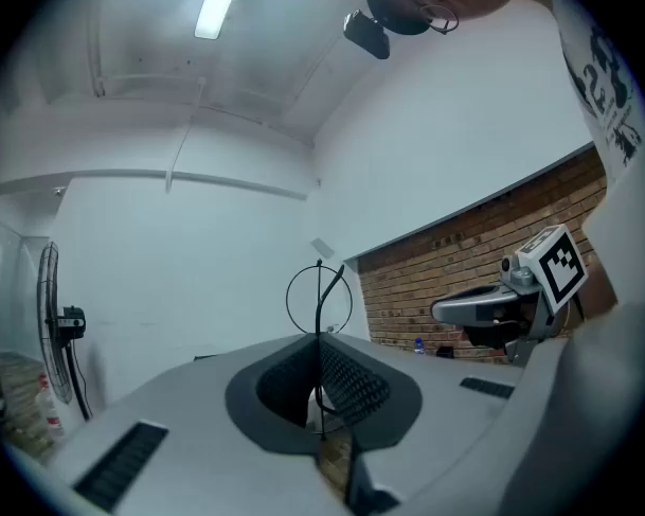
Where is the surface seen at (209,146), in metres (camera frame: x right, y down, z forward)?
(-1.129, -1.114, 1.183)

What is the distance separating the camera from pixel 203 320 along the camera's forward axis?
2.976 ft

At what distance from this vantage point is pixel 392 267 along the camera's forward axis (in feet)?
4.318

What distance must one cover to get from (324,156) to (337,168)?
1.353ft

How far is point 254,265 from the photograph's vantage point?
123.8 centimetres

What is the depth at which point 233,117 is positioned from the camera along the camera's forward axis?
142.6cm

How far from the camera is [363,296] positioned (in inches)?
61.47

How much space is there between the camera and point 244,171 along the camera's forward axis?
53.26 inches

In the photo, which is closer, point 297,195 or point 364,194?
point 364,194

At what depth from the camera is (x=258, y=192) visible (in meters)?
1.451

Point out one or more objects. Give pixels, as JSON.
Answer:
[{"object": "glasses", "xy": [441, 28]}]

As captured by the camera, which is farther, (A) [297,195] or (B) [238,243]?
(A) [297,195]

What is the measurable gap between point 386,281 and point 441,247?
0.542m

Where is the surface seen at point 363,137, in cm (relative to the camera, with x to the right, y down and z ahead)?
(43.3, -124.1, 137.9)

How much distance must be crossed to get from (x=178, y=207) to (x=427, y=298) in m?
2.065

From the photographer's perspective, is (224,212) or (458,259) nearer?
(458,259)

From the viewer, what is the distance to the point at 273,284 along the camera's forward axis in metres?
1.284

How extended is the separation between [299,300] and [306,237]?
0.637 m
